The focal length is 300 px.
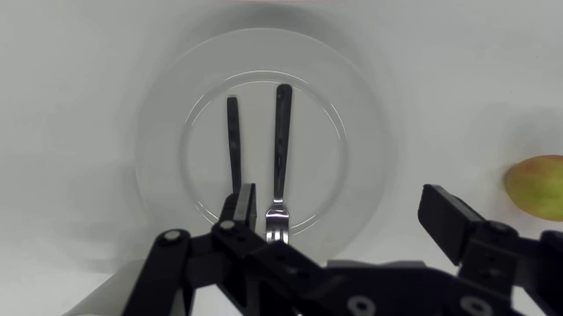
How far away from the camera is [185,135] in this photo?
0.312m

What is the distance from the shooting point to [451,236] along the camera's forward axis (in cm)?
13.0

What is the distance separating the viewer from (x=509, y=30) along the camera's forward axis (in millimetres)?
319

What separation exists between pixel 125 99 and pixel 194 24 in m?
0.104

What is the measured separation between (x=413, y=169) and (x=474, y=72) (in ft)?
0.401

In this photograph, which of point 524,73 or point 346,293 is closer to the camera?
point 346,293

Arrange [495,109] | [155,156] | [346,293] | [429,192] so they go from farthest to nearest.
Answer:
[495,109] → [155,156] → [429,192] → [346,293]

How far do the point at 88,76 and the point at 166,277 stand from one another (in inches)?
11.57

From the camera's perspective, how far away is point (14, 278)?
34.0 cm

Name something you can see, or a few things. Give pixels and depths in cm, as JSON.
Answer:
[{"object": "yellow-green apple", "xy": [538, 189], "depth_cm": 30.0}, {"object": "white plate", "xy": [259, 141], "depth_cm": 31.7}]

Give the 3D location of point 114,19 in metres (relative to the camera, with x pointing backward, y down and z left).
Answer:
(-0.296, -0.137, 0.160)

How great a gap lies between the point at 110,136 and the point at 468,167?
1.297 ft

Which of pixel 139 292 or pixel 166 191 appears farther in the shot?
pixel 166 191

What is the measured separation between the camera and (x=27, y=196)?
1.063 ft

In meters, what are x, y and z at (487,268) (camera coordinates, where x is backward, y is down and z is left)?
(-0.086, 0.032, -0.060)

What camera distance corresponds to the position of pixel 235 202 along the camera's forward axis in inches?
5.46

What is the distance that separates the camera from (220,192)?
324 mm

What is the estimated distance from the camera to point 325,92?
12.20 inches
